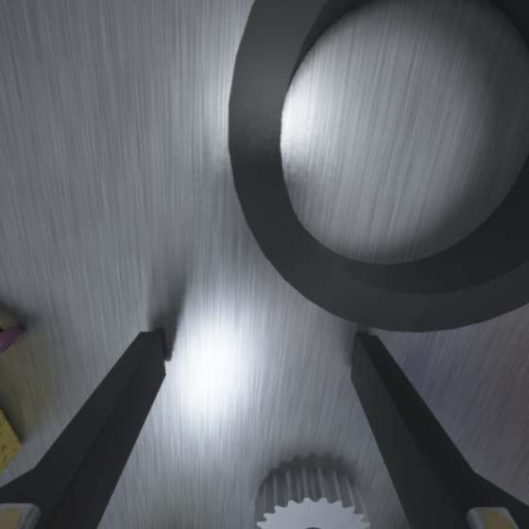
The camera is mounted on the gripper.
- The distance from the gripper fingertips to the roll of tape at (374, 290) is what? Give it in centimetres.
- 5.3 centimetres away.
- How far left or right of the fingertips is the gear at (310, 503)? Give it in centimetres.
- Close to 2.2 centimetres to the right.
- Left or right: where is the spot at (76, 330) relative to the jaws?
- I'd say left.
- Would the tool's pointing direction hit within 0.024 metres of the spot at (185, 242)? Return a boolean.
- false
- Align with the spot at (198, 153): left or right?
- Left.
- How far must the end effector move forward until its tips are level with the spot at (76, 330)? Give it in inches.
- 0.2 inches along the approach axis.
